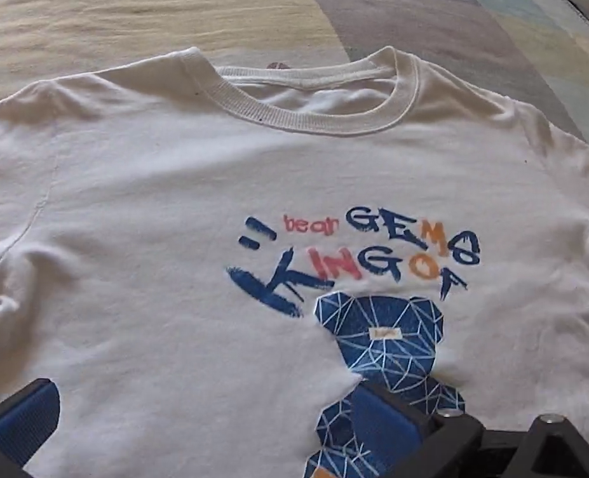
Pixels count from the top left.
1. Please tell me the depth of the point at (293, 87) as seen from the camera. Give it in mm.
The point at (293, 87) sits about 318 mm away.
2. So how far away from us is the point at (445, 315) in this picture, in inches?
About 9.4 in.
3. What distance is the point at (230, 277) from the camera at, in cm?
Looks like 22.5 cm.
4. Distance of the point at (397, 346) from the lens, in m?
The point at (397, 346) sits about 0.222 m away.
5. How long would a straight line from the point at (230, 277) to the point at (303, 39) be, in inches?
Just about 8.9 in.
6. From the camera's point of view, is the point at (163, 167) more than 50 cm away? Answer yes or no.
no
